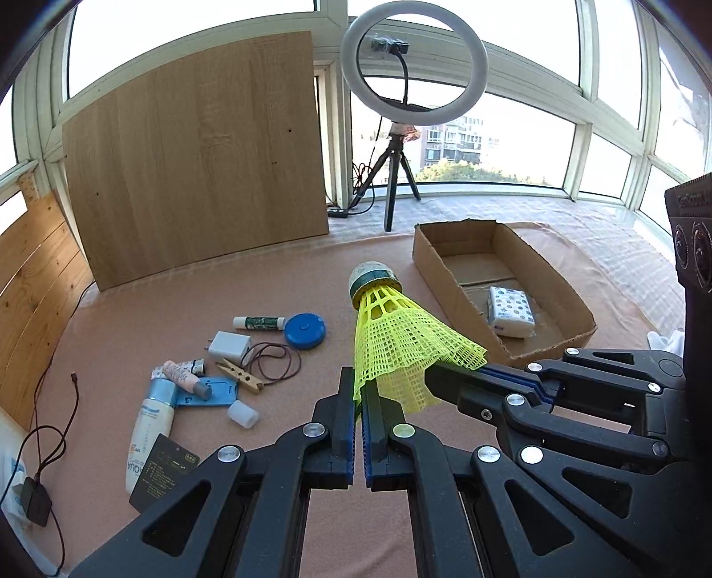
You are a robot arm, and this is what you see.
- Verify: point (155, 254) has smaller depth from the camera than point (370, 278). True or false?
= false
- For this image, determine the depth of point (357, 385). Report lengths in cm. Round it. Digits only.
= 11
- Which one is closer up, point (373, 406) or point (149, 202)?
= point (373, 406)
- How far back from the lens is point (276, 190) in cm? Round it. Digits only.
= 45
- For this image, determine the depth of point (526, 415). Report lengths in cm. Round it. Digits only.
= 7
